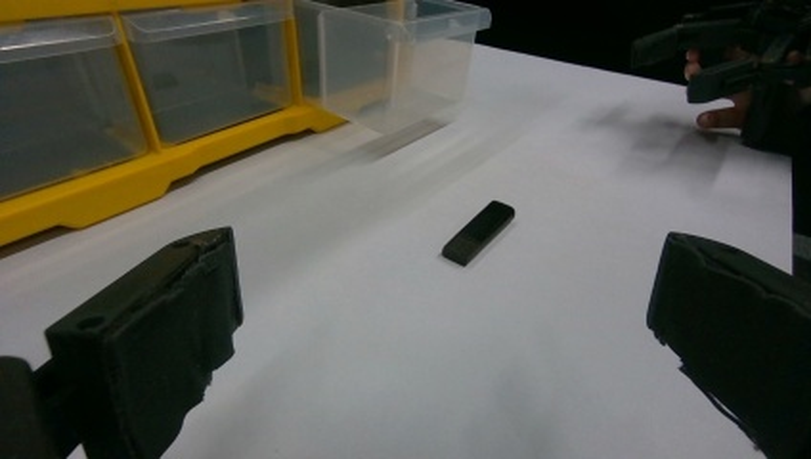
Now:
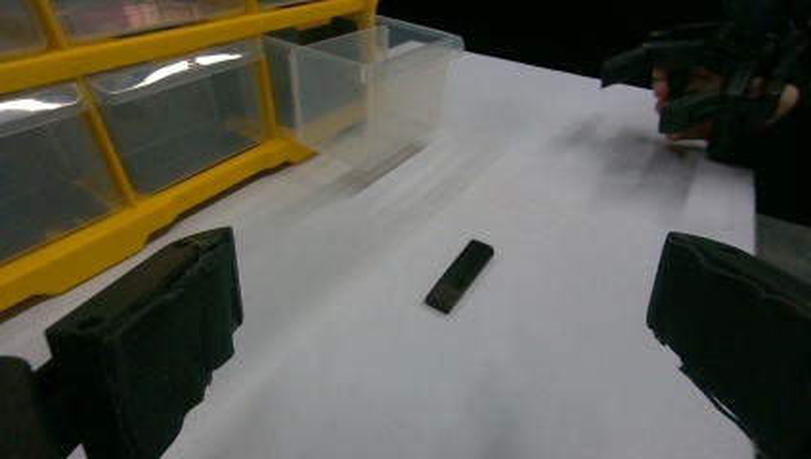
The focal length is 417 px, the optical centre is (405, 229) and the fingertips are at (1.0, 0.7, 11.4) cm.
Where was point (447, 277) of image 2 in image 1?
[465, 231]
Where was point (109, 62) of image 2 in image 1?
[146, 2]
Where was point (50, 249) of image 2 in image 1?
[75, 183]
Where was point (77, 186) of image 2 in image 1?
[107, 134]
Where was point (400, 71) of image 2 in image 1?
[428, 33]
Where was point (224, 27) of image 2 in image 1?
out of view
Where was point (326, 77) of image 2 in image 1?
[354, 45]
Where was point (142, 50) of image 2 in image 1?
out of view
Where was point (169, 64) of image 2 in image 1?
[201, 13]
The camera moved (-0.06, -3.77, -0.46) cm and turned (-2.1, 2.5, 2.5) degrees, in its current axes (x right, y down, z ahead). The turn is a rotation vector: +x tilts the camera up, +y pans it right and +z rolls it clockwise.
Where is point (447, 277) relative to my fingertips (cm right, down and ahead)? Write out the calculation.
Same point in image 1: (465, 231)
Lens distortion: small
With the camera's turn undone = (465, 231) rotated by (2.1, -2.5, -2.5) degrees = (446, 214)
Disparity in y = 214 − 277 = -63 px
Pixels from centre = 214 − 229 = -15 px
Depth = (focal length × move down − pixels from centre × move ahead) / disparity = (417 × (-3.77) − (-15) × (-0.46)) / (-63) = (-1572.09 − 6.9) / (-63) = -1578.99 / (-63) = 25.1 cm
Right of the camera = (x − centre x) × depth / focal length = (447 − 405) × 25.1 / 417 = 2.5 cm
Down from the camera = (y − centre y) × depth / focal length = (277 − 229) × 25.1 / 417 = 2.9 cm
From the fingertips = (right, down, depth) − fingertips = (2.5, 2.9, 25.1) − (1.0, 0.7, 11.4) = (1.5, 2.2, 13.7) cm
Between the fingers? no
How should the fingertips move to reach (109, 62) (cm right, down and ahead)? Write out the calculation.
Same point in image 1: (146, 2)
Lens distortion: small
With the camera's turn undone = (146, 2) rotated by (2.1, -2.5, -2.5) degrees = (104, -13)
Disparity in y = -13 − 62 = -75 px
Pixels from centre = -13 − 229 = -242 px
Depth = (focal length × move down − pixels from centre × move ahead) / disparity = (417 × (-3.77) − (-242) × (-0.46)) / (-75) = (-1572.09 − 111.32) / (-75) = -1683.41 / (-75) = 22.4 cm
Right of the camera ≈ -16.1 cm
Down from the camera ≈ -9.1 cm
From the fingertips = (right, down, depth) − fingertips = (-16.1, -9.1, 22.4) − (1.0, 0.7, 11.4) = (-17.1, -9.8, 11.0) cm
Between the fingers? no
